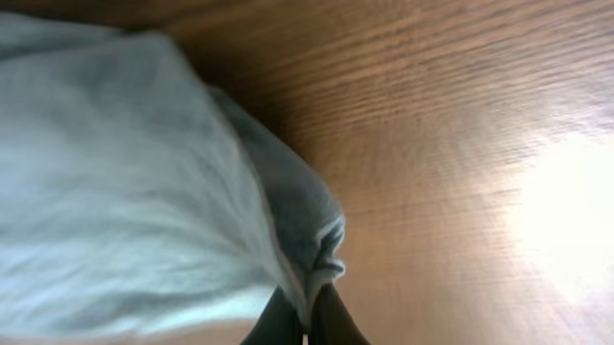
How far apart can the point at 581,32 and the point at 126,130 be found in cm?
12.6

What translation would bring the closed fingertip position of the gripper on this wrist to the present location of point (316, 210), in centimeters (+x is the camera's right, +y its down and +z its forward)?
(0.4, -2.2, 0.6)

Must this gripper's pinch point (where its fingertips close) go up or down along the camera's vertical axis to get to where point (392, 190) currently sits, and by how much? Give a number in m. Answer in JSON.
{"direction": "up", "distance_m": 0.029}

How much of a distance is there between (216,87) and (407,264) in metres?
0.086

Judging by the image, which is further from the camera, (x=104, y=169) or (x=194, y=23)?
(x=104, y=169)

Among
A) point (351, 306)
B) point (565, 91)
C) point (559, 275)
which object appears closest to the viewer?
point (565, 91)

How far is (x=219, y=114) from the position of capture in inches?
3.69

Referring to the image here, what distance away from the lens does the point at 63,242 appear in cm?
12.9

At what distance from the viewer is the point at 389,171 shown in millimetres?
94

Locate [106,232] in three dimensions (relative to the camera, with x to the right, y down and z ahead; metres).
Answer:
(-0.078, 0.024, 0.122)

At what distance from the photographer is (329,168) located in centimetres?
9.7

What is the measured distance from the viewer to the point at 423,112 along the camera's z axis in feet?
0.276

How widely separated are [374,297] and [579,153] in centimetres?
7.8

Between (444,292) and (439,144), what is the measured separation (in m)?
0.057

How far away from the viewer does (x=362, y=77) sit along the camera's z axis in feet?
0.273

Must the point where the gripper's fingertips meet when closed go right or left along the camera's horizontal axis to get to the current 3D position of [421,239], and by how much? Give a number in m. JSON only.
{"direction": "right", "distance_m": 0.039}

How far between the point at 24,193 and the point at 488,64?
0.164 m

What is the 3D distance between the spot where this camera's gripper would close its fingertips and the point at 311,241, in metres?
0.015

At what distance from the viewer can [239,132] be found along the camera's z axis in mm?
95

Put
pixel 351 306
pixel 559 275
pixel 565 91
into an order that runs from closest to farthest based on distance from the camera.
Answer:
pixel 565 91 < pixel 559 275 < pixel 351 306

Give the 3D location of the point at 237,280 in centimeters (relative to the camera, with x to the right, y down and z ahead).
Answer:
(-2.6, 4.3, 12.3)

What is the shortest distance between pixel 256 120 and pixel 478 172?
0.218 feet

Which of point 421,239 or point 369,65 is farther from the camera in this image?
point 421,239

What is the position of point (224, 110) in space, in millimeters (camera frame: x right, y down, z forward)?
(-24, -18, 93)

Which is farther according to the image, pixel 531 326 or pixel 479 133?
pixel 531 326

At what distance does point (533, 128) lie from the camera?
8.0 cm

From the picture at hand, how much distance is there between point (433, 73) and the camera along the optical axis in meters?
0.079
